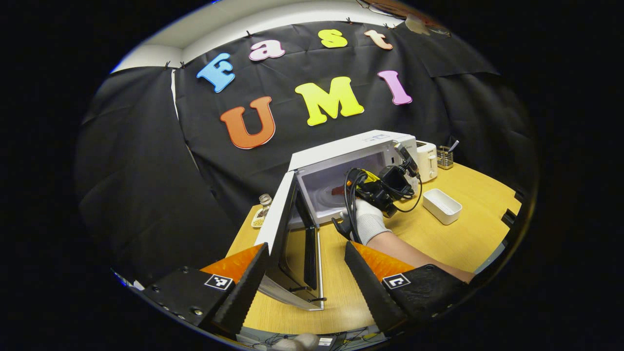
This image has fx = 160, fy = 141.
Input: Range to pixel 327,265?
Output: The depth is 33.4cm.
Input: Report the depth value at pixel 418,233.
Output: About 31.7cm.
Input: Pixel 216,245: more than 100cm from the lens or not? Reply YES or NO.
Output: NO
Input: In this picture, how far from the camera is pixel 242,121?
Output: That's 72.0cm.
